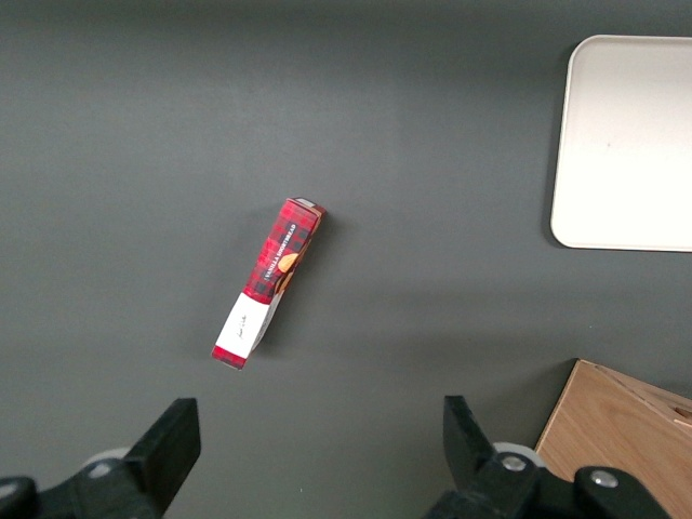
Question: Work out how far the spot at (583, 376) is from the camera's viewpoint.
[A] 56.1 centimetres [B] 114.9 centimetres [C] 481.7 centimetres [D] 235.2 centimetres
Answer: [A] 56.1 centimetres

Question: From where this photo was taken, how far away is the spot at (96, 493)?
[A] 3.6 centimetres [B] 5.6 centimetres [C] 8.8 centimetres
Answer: [C] 8.8 centimetres

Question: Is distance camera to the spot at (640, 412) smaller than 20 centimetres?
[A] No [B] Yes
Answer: [A] No

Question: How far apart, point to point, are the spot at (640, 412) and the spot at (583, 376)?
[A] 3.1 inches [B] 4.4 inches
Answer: [B] 4.4 inches

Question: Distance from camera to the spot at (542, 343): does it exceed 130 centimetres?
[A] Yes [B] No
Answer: [B] No

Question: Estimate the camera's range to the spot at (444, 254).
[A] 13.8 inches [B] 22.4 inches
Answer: [B] 22.4 inches

